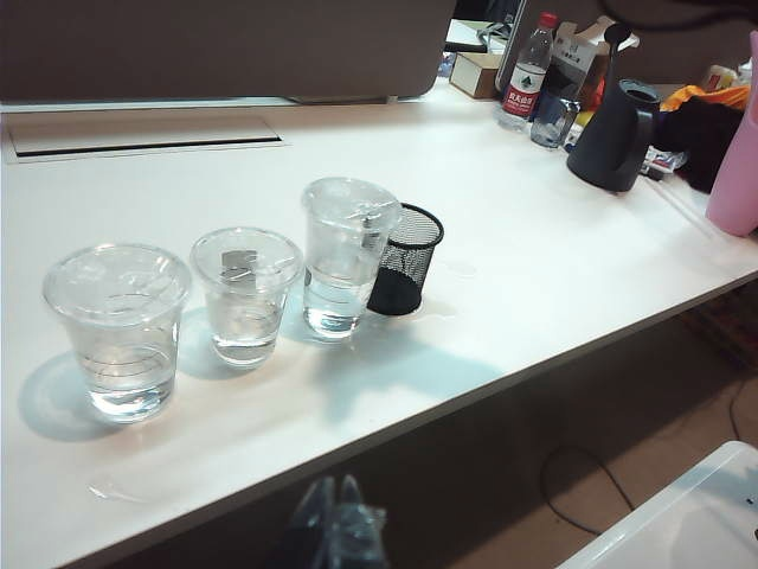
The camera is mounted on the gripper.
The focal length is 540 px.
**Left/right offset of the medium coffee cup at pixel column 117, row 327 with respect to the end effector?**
left: 7.0 in

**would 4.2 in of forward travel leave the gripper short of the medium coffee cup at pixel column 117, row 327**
yes

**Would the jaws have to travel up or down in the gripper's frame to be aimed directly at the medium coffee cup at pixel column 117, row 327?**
down

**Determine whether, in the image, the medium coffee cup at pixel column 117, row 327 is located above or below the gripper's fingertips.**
above

